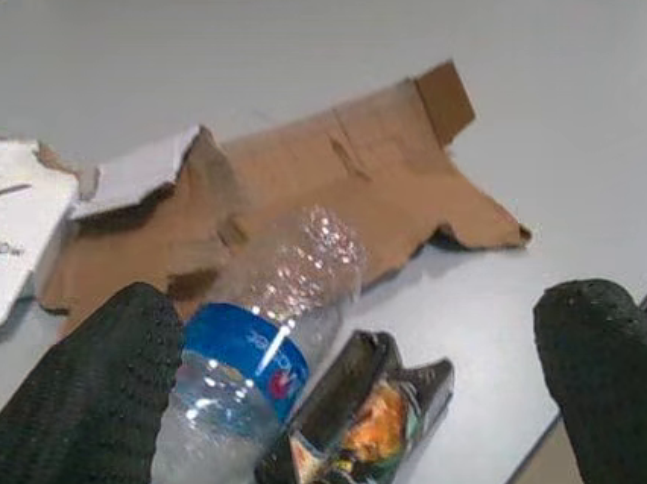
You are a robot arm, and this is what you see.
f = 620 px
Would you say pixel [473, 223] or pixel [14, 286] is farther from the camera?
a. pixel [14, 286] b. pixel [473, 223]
b. pixel [473, 223]
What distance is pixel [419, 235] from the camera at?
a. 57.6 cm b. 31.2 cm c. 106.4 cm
b. 31.2 cm
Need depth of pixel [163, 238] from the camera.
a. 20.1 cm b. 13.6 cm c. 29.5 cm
c. 29.5 cm
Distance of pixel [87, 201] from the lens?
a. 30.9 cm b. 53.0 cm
a. 30.9 cm
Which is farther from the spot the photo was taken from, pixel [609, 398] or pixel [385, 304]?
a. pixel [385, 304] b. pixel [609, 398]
a. pixel [385, 304]
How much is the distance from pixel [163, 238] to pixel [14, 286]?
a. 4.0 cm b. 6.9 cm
b. 6.9 cm
